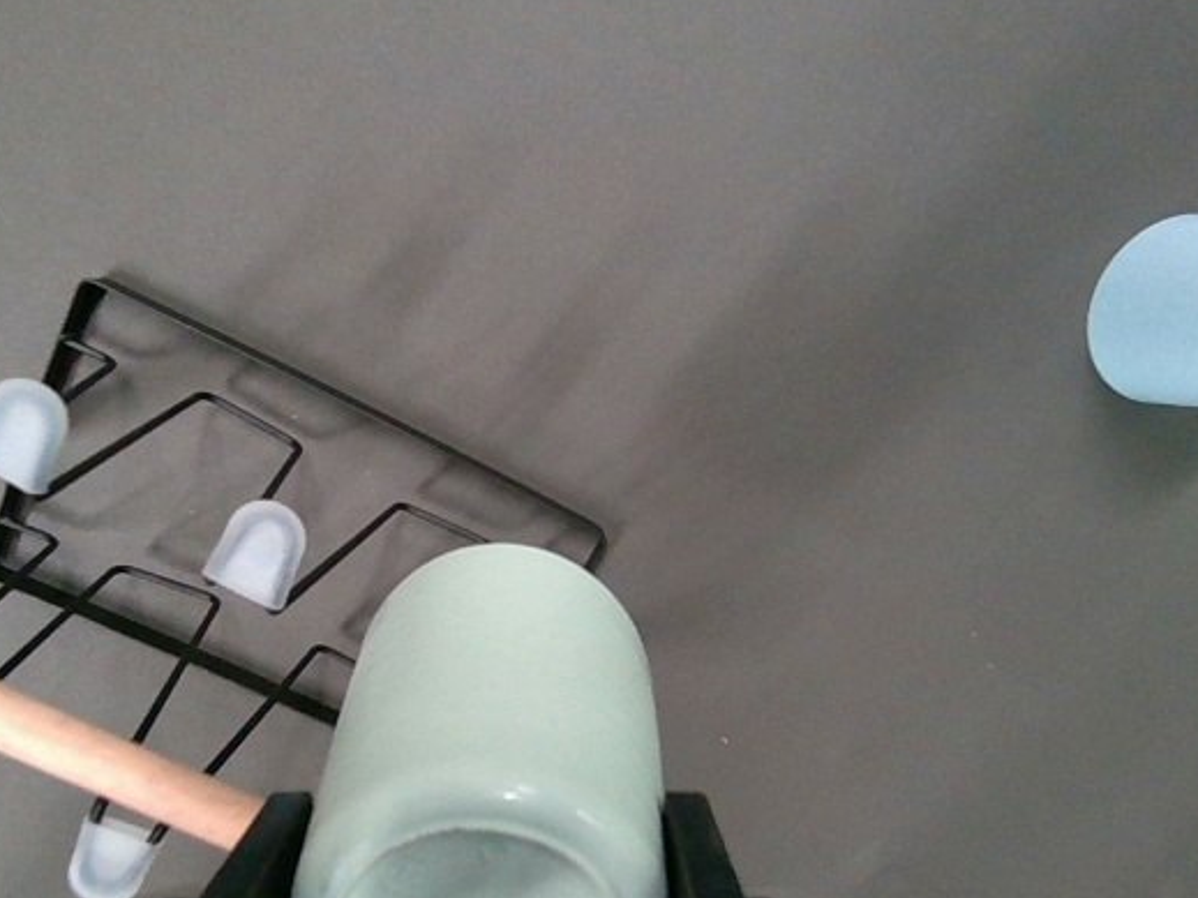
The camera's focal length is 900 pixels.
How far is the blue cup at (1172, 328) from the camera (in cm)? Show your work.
Physical span ≈ 7.4 cm
Edge pixels: (1172, 218), (1172, 405)
Span in the image = 405 - 218 = 187 px
Distance = focal length · physical span / span in the image = 900 · 7.4 / 187 = 35.6 cm
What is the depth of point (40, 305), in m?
0.340
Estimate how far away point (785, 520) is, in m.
0.383
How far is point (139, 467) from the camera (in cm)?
35.9
